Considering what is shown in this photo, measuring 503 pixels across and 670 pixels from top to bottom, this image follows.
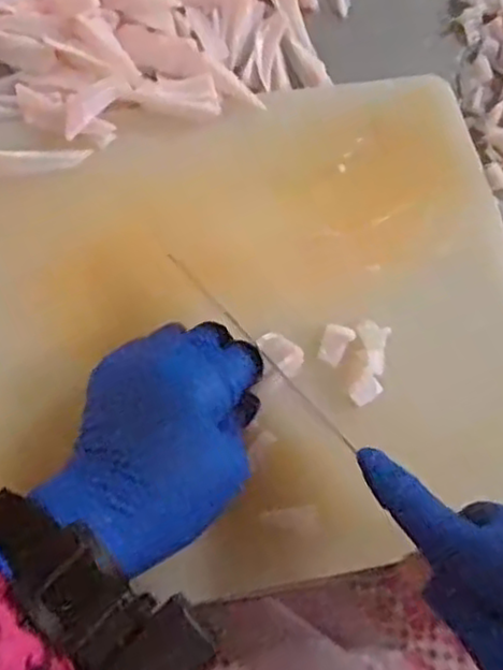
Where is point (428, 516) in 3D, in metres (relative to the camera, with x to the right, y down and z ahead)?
(0.070, 0.070, 0.306)

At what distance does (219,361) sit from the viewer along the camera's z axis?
1.110ft

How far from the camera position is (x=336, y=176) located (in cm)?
42.7

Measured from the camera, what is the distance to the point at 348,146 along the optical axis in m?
0.431

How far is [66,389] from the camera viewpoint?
0.376 meters

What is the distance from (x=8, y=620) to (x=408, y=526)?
154 mm

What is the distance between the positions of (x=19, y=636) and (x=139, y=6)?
1.155 ft

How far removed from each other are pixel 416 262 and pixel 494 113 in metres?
0.125

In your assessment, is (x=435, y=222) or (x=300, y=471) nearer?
(x=300, y=471)

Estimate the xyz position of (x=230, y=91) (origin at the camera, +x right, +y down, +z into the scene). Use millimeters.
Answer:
(-13, -151, 431)

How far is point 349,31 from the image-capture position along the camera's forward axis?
0.479 metres

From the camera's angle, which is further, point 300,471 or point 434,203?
point 434,203

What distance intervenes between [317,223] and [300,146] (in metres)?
0.053

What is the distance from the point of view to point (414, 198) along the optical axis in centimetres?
42.2

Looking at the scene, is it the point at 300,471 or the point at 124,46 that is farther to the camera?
the point at 124,46

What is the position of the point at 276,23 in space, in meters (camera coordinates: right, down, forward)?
(0.017, -0.207, 0.455)

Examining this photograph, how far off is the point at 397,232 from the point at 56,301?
0.641 ft

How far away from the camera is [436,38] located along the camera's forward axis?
48.1 cm

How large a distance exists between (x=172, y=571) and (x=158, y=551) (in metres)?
0.043

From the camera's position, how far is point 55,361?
1.249ft

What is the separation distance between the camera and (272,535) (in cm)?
36.5
